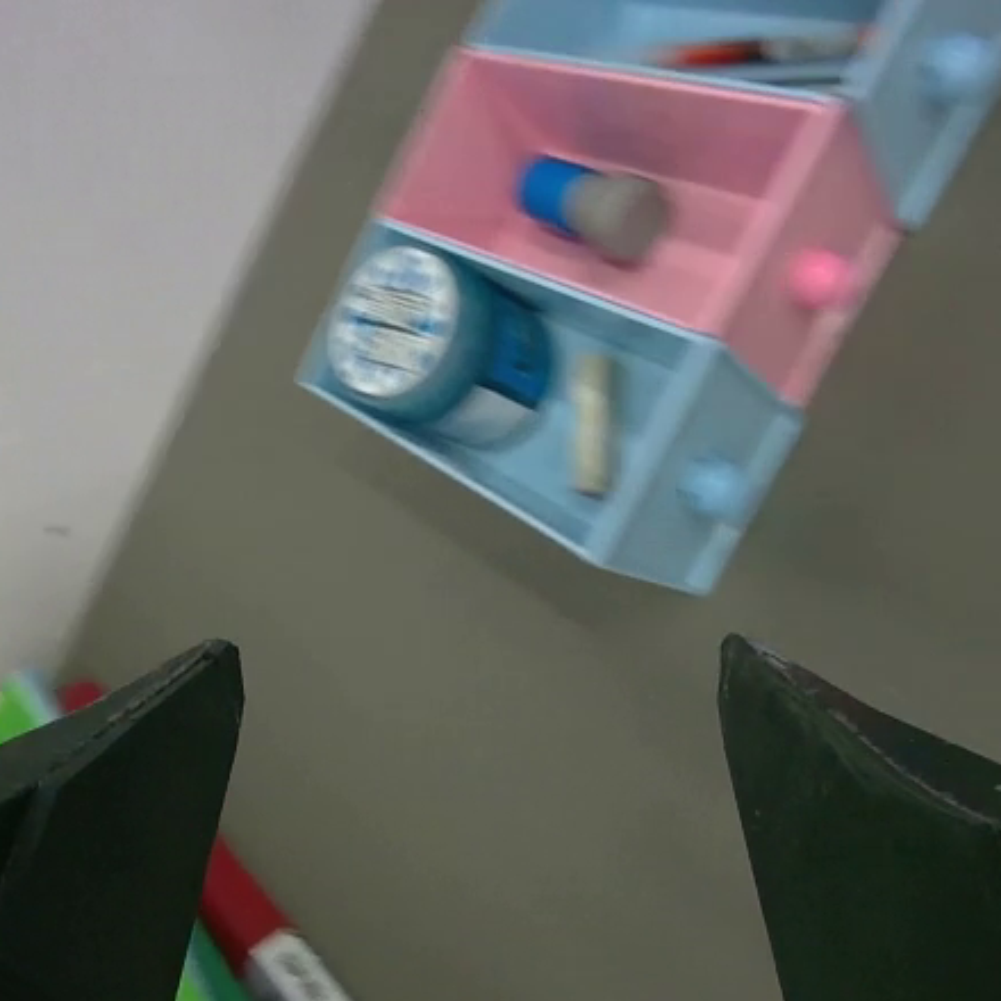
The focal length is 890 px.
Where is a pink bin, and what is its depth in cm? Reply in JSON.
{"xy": [779, 244], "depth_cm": 26.0}
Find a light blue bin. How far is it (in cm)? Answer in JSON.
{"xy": [708, 437], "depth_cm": 27.7}
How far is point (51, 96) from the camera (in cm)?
43.3
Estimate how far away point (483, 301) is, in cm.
33.3
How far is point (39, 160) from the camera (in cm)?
44.2
